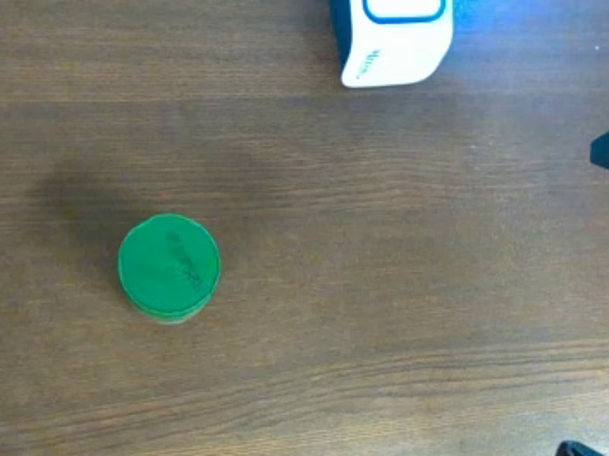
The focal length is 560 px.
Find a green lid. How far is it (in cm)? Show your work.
Location: (169, 260)
Edge pixels: (169, 215), (169, 322)
Size in pixels = 322 − 215 = 107 px
Physical size ≈ 7.0 cm
Distance from the camera = focal length × physical size / size in pixels = 560 × 7.0 / 107 = 36.6 cm
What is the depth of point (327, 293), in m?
0.467
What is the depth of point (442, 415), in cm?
47.1
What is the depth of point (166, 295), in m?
0.358
